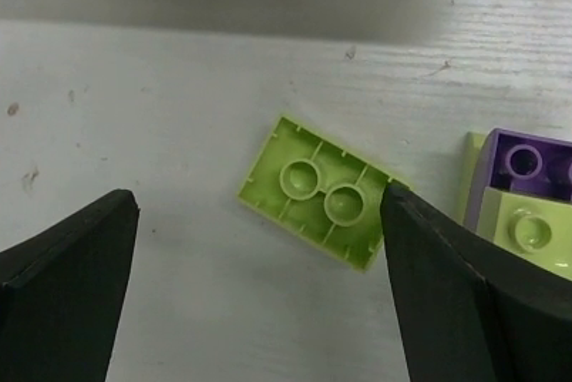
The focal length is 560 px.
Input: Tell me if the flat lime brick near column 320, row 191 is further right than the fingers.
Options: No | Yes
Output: Yes
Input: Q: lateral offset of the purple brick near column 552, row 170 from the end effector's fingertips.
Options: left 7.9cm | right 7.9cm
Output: right 7.9cm
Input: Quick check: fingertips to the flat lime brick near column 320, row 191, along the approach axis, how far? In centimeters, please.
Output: 1.8cm
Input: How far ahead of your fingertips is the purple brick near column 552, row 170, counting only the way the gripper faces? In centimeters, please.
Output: 0.5cm
